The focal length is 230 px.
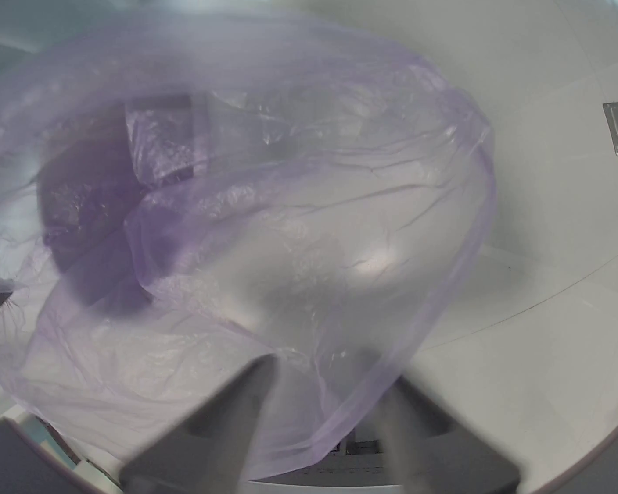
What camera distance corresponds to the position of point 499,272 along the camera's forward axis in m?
0.23

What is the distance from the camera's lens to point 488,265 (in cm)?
23.1

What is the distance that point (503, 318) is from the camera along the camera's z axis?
0.24 metres

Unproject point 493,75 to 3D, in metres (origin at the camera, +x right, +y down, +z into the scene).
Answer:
(0.265, -0.251, 0.216)

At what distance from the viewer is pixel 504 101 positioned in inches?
8.53

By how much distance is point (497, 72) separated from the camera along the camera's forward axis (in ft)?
0.71

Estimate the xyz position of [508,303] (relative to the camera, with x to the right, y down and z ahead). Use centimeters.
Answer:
(26.7, 7.7, 23.5)

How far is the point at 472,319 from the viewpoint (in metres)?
0.24

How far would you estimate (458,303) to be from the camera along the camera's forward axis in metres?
0.24

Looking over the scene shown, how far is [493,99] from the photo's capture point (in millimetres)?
218

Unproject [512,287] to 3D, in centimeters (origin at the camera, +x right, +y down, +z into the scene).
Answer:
(26.8, 5.5, 23.0)

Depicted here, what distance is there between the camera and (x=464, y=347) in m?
0.25
